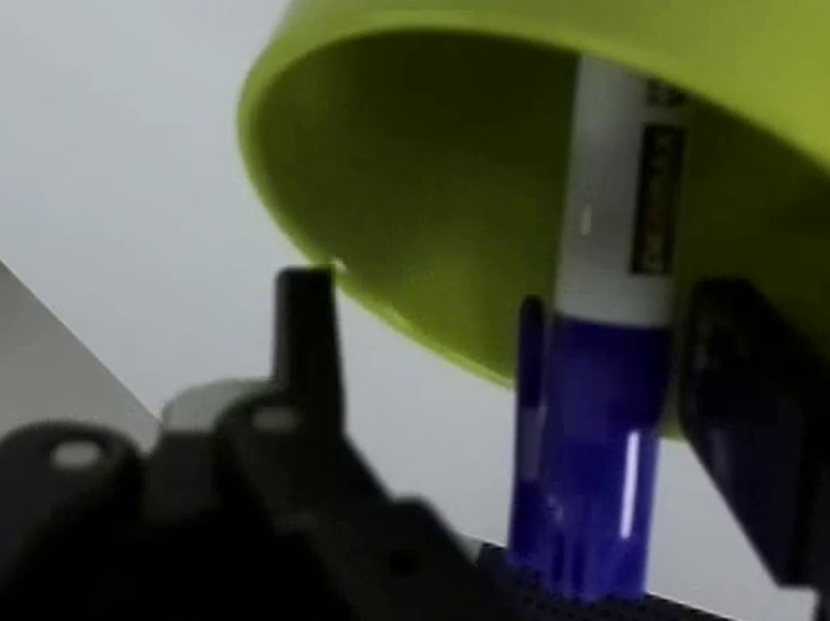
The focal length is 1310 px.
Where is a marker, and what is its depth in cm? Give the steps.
Pixel: (591, 341)
Endpoints: (519, 325), (670, 335)
Apparent span = √((670 − 519)² + (335 − 325)²) = 151 px
True span ≈ 2.1 cm
Depth = focal length × true span / apparent span = 1310 × 2.1 / 151 = 18.2 cm
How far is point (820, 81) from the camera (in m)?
0.121
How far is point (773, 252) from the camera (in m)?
0.178
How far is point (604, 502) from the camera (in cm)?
18.2
